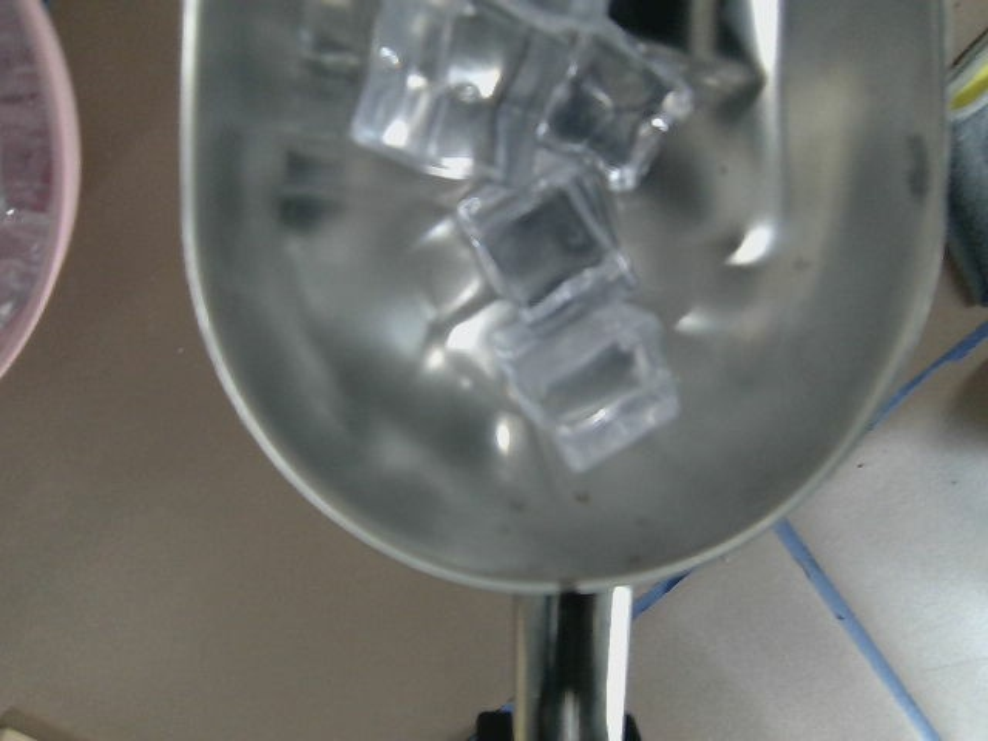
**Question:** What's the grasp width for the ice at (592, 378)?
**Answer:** 27 mm

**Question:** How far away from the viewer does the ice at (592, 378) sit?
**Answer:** 122 mm

